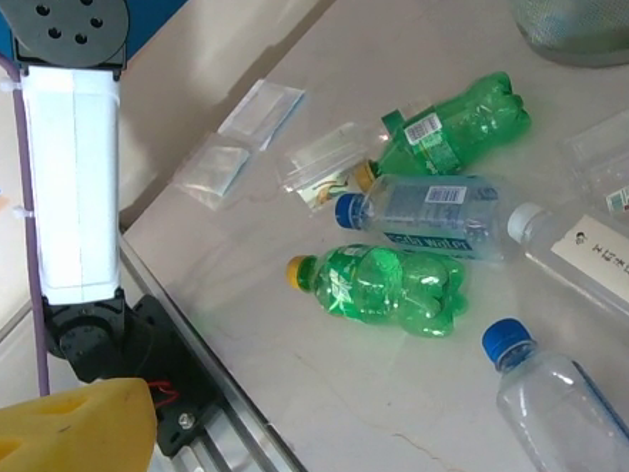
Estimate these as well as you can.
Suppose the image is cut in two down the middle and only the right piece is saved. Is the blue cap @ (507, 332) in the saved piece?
Yes.
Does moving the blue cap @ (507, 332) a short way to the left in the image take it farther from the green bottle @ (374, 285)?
No.
